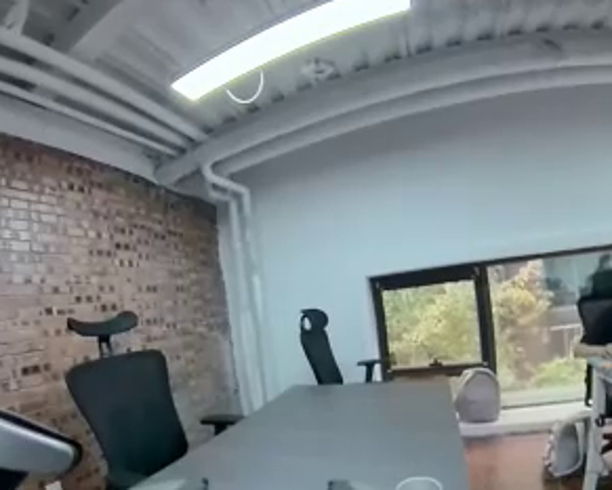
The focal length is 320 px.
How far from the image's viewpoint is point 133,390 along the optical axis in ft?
3.745

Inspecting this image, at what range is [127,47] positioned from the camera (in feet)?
5.816

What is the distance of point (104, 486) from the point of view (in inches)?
49.64

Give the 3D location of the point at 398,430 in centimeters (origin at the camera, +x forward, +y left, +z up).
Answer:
(85.7, -30.0, -55.0)

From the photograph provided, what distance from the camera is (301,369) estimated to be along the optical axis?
265.7cm

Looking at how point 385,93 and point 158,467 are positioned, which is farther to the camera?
point 385,93

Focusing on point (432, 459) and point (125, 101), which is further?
point (125, 101)

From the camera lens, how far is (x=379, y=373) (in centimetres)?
252.0

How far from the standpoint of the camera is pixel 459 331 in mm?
2445

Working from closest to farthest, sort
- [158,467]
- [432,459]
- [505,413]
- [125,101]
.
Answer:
[432,459] → [158,467] → [125,101] → [505,413]

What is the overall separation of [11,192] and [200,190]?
153.9 centimetres

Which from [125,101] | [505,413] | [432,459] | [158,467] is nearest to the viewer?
[432,459]

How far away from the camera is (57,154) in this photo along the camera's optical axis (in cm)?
165.8

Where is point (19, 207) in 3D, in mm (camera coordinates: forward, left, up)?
(1361, 1515, 290)

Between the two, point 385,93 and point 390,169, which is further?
point 390,169

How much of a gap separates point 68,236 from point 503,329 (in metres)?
3.140

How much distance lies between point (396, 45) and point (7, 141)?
8.561 ft

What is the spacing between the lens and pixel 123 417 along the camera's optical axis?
1.027m

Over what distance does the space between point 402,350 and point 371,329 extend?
35.9cm

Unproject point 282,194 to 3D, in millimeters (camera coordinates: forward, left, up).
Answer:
(2912, 203, 457)

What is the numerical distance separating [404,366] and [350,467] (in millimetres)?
2046

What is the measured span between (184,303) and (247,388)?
1.027m

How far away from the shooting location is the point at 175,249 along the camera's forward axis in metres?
2.483
